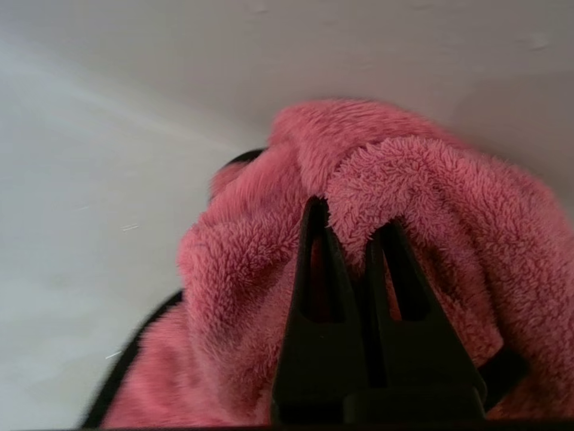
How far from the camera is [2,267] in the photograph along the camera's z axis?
0.649 feet

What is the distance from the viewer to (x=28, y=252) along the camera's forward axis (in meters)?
0.20

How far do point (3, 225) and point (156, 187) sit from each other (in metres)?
0.08

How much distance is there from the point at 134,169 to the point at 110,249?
39 millimetres

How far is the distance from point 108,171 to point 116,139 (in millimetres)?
15

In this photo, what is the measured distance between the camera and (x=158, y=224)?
180 mm

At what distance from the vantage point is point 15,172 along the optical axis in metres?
0.20

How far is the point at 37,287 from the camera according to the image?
0.19 m

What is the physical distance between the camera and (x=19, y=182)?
0.20 m

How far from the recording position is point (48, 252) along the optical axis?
0.633 feet

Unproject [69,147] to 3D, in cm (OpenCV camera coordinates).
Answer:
(-10.2, -3.2, 19.0)

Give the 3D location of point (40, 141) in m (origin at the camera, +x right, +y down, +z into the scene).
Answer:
(-0.118, -0.035, 0.194)

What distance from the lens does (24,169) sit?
196mm

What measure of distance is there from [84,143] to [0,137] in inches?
1.84

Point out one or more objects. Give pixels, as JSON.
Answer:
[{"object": "towel", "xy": [444, 197]}]
